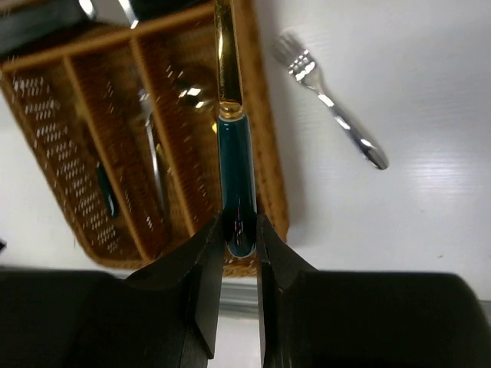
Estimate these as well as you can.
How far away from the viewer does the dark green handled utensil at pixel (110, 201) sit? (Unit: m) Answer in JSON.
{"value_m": 0.421}

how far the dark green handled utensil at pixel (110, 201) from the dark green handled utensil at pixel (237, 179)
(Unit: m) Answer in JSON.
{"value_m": 0.351}

